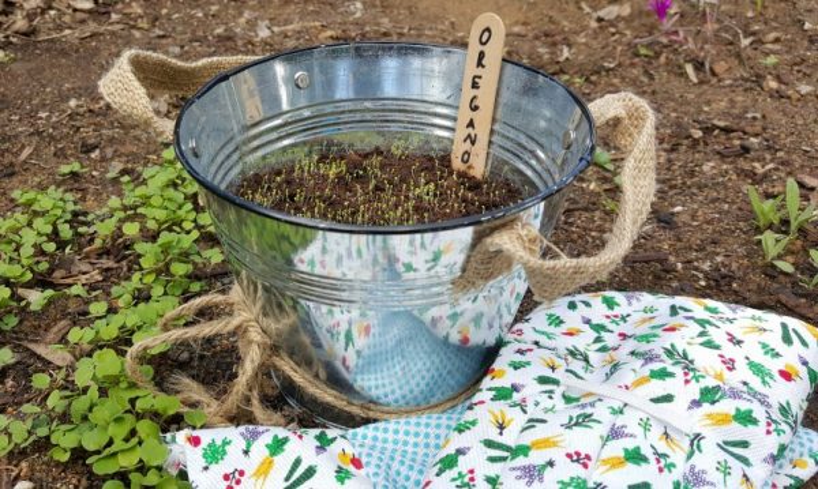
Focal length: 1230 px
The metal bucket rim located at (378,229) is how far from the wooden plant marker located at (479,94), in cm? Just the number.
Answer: 12.7
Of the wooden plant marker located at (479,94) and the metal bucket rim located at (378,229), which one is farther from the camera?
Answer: wooden plant marker
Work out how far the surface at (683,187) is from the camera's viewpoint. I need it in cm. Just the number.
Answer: 93.6
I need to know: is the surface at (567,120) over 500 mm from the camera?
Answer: Yes
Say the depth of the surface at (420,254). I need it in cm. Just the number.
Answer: 59.2
